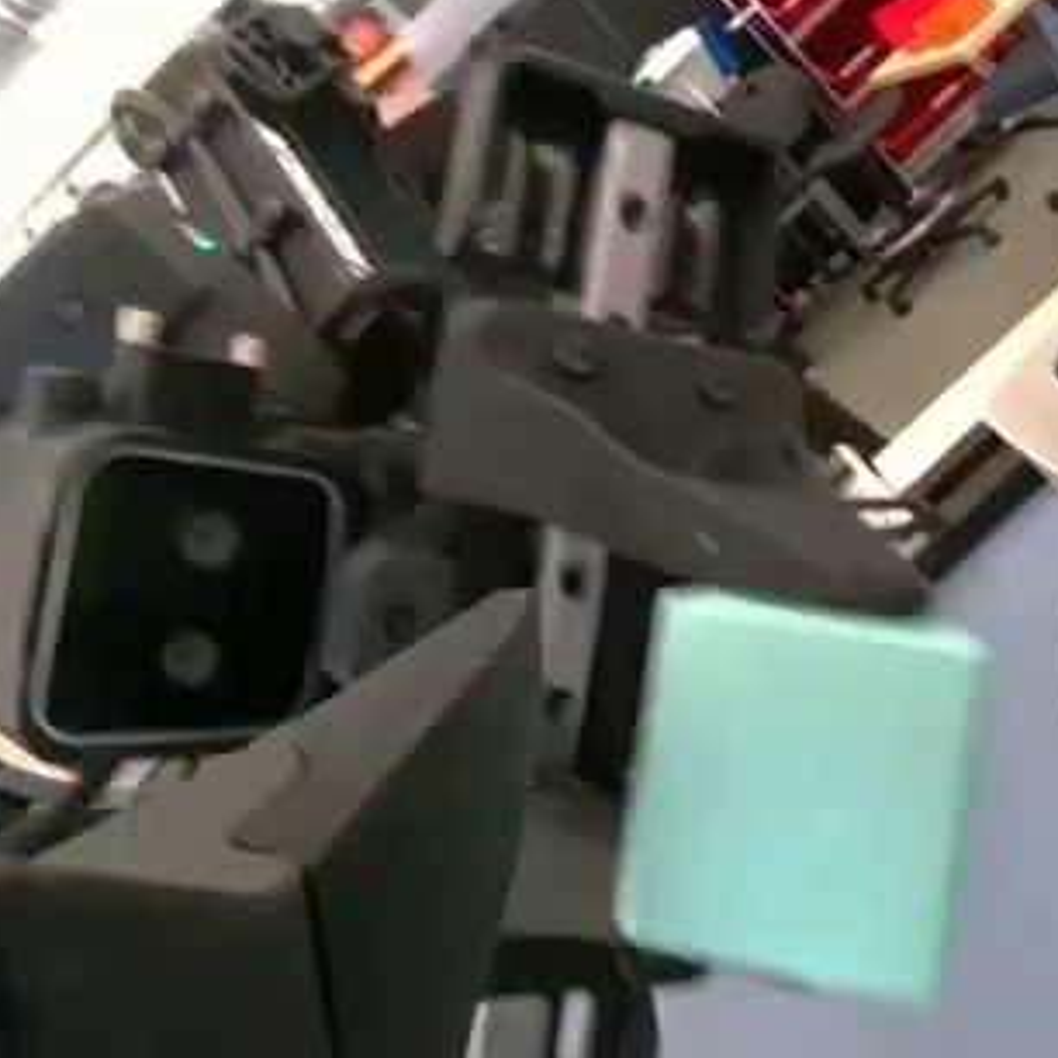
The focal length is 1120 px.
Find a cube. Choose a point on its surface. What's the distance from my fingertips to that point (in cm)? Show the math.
Where the fingertips would meet: pixel (804, 630), depth ≈ 10.9 cm
Cube: pixel (793, 800), depth ≈ 9.8 cm
Forward = object depth - fingertip depth = 9.8 - 10.9 = -1.1 cm
Right of the fingertips ≈ -0.2 cm
Down from the fingertips ≈ 1.3 cm
Distance = √(forward² + right² + down²) = √((-1.1)² + (-0.2)² + 1.3²) = 1.7 cm
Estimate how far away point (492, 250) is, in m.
0.19
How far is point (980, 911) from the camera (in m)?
0.38
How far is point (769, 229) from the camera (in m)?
0.20
